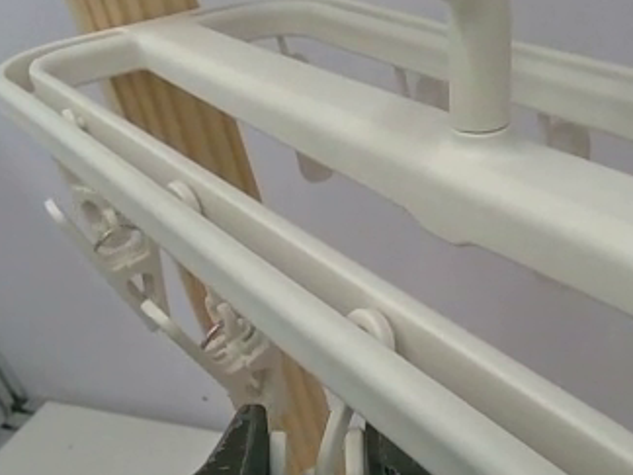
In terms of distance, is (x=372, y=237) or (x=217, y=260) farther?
(x=372, y=237)

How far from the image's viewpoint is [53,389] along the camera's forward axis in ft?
3.25

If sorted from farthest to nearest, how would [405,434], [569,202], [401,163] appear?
1. [401,163]
2. [569,202]
3. [405,434]

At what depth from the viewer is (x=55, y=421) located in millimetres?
958

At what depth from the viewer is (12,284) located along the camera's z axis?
2.935ft

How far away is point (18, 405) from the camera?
1.04 metres

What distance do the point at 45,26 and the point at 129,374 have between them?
406mm

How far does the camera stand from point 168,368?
0.84 metres

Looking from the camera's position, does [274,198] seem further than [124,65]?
Yes

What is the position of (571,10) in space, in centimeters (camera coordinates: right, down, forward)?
(14.5, -12.8, 44.6)

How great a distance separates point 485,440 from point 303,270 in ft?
0.19

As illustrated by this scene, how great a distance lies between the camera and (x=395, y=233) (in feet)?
1.96

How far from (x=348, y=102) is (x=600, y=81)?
6.5 cm

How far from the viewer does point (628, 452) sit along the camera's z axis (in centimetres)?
9.6

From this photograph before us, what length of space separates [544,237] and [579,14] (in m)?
0.35

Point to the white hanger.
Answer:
[594, 219]

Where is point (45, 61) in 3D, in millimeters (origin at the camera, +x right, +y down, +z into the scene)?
(-90, -58, 266)

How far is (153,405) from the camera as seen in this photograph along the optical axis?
0.90 metres
